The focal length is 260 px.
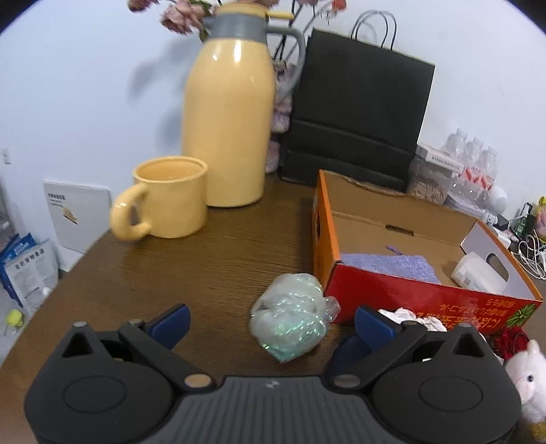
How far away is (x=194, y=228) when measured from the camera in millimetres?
309

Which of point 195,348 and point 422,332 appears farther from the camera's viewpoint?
point 195,348

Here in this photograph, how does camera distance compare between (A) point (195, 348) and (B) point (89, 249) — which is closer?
(A) point (195, 348)

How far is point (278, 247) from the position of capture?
1.039 feet

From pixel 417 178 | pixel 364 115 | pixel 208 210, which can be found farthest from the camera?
pixel 417 178

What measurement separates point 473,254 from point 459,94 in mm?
442

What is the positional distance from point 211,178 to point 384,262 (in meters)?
0.259

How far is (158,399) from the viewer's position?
0.158 feet

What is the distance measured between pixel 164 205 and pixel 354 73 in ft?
1.331

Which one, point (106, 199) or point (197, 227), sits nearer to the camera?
point (197, 227)

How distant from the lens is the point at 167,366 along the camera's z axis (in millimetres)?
64

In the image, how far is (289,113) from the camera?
44.5 cm

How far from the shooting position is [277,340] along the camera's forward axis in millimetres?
177

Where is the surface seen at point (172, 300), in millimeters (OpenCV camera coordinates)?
(-95, 50, 221)

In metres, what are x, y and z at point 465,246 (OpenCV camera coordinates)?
(0.371, 0.000, 0.389)

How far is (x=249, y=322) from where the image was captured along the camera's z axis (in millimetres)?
217

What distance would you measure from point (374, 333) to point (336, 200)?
306mm

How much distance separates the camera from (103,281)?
219mm

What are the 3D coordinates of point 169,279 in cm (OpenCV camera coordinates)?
(-10.6, 3.4, 24.2)

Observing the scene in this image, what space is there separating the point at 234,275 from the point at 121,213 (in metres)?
0.139

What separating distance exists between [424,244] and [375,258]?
153 mm

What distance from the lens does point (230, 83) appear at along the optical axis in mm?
275

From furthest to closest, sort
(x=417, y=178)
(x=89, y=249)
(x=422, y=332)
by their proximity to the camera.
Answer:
(x=417, y=178)
(x=89, y=249)
(x=422, y=332)
